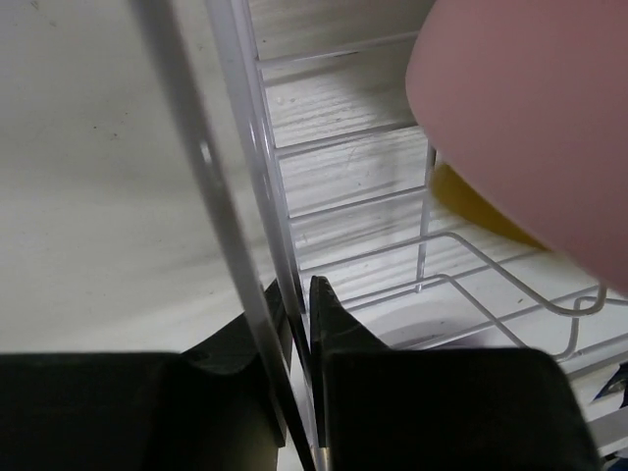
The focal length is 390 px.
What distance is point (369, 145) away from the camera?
16.9cm

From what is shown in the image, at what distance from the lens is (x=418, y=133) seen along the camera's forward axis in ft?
0.57

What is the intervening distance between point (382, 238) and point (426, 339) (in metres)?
0.13

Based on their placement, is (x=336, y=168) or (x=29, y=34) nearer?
(x=29, y=34)

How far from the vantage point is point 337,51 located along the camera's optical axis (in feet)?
0.45

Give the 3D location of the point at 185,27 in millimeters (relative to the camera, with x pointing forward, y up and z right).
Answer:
(118, 66, -41)

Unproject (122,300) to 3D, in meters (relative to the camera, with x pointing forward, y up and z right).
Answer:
(0.185, -0.029, -0.095)

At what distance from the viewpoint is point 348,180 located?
0.584ft

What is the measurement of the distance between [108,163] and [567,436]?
6.04 inches

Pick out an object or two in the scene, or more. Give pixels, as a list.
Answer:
- pink plate (530, 118)

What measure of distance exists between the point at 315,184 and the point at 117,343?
0.14 metres

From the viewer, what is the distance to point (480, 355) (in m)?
0.03

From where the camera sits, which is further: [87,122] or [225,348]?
[87,122]

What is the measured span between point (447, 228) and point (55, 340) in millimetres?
216

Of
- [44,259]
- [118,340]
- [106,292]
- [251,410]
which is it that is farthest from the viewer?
[118,340]

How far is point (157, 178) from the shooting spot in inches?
5.90

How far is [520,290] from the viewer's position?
296 millimetres

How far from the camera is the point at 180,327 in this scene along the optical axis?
0.688ft
